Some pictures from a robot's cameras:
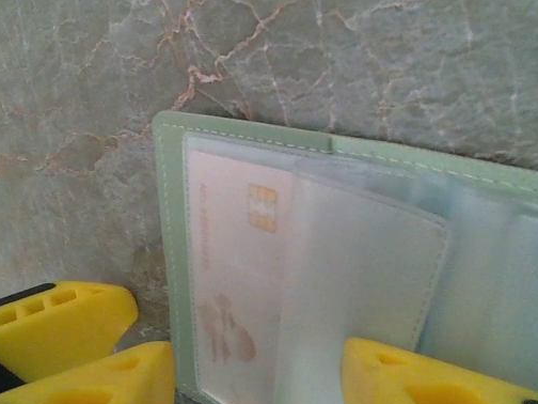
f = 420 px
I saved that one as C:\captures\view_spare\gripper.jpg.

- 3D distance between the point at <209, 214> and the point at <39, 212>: 6.6 in.
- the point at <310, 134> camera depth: 3.7 in.
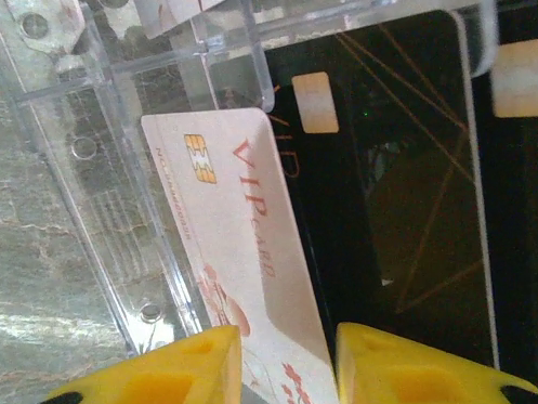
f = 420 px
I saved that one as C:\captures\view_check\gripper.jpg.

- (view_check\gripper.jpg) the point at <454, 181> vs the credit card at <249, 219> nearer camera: The point at <454, 181>.
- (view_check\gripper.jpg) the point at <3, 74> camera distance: 4.8 in.
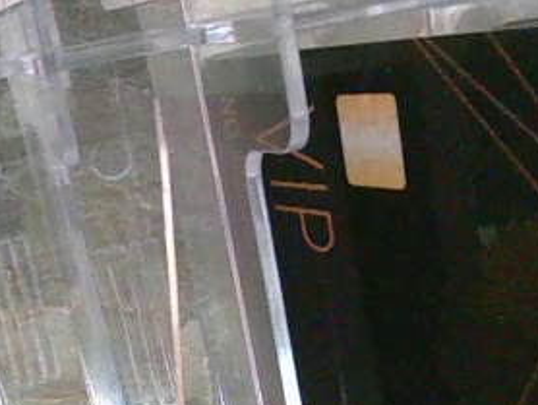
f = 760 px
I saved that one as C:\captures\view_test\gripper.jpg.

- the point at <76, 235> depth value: 5.9 in.
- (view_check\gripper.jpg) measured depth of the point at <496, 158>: 2.4 in.
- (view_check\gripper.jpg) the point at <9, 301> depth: 5.6 in.
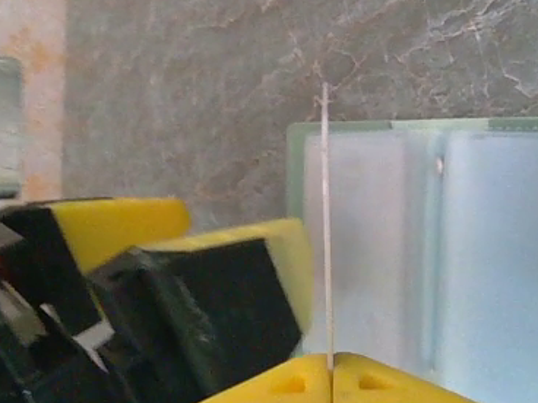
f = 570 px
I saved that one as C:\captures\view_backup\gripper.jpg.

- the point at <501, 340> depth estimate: 6.6 in.
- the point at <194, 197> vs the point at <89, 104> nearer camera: The point at <194, 197>.
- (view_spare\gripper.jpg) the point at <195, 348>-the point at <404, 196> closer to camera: The point at <404, 196>.
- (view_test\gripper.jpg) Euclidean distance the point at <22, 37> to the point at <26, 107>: 0.5 in.
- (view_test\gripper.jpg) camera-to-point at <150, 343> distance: 6.2 in.
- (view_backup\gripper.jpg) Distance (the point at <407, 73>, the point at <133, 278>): 4.6 in.
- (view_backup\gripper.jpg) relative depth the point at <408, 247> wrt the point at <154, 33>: -8.2 in.
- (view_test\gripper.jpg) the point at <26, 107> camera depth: 5.6 in.
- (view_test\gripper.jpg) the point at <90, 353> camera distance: 6.2 in.
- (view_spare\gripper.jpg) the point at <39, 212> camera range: 9.3 in.
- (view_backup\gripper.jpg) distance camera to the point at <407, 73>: 7.9 in.
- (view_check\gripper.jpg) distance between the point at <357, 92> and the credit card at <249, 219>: 1.4 in.
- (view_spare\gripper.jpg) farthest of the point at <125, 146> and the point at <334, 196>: The point at <125, 146>.
